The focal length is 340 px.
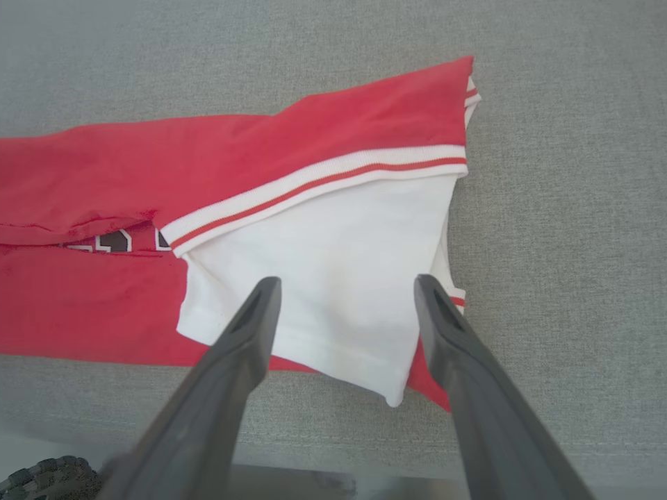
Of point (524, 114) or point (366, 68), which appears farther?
point (366, 68)

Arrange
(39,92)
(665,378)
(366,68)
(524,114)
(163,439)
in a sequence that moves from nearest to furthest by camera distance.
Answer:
(163,439), (665,378), (524,114), (366,68), (39,92)

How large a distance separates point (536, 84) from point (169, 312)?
0.256 m

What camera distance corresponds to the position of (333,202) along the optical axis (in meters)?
0.172

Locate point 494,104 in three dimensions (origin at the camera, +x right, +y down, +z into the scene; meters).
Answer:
(0.096, -0.087, 0.200)

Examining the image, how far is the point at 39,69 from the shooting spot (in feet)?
0.912

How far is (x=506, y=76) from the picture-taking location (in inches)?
8.06

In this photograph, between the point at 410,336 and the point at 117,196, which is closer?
the point at 410,336

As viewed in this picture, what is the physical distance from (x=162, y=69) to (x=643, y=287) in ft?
1.077

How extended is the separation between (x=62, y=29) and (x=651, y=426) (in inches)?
18.94

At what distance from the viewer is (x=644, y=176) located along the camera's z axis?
172 millimetres

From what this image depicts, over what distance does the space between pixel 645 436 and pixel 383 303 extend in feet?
0.474

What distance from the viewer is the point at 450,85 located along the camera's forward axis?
0.169 metres

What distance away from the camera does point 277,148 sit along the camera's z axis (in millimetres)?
189

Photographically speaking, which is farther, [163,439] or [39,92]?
[39,92]

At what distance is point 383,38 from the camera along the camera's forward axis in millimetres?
230

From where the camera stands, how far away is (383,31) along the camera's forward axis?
0.232 metres

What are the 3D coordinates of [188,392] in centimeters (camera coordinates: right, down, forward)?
(-2.8, 2.8, 6.5)

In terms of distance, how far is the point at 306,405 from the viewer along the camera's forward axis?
0.586 feet

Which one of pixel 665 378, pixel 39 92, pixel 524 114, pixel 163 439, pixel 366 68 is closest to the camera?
pixel 163 439

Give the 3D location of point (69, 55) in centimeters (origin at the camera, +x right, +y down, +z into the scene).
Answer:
(-20.2, -15.0, 27.7)

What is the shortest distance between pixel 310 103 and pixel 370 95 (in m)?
0.033

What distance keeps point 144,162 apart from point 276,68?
104 mm
